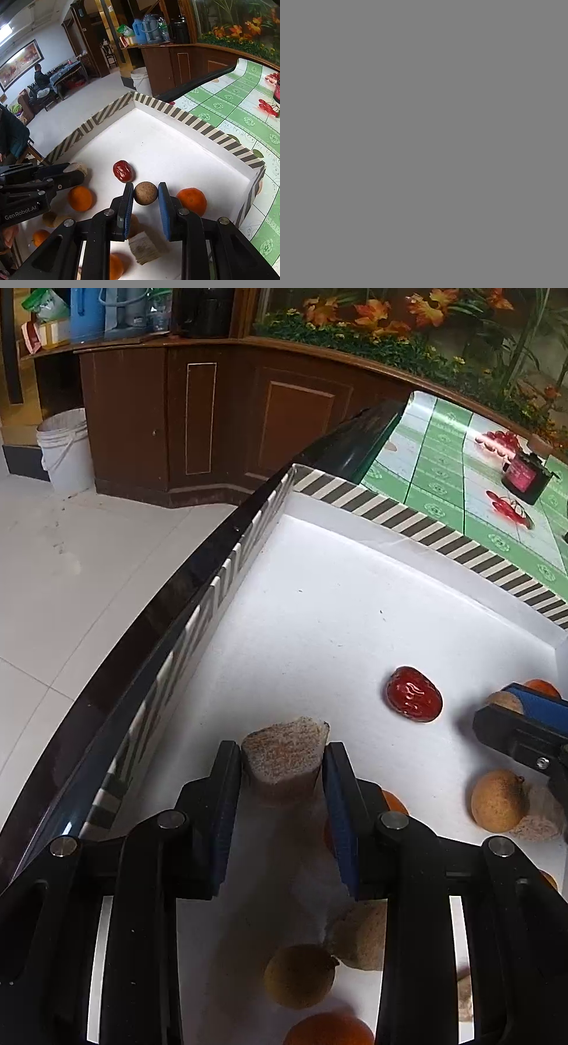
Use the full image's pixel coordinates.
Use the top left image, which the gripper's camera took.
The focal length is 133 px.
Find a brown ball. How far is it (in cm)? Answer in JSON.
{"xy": [146, 192], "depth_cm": 11.0}
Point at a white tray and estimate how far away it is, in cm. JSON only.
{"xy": [164, 151], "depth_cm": 17.3}
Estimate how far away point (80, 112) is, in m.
2.06
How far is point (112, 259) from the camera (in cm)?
9.3
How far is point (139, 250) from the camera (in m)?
0.09
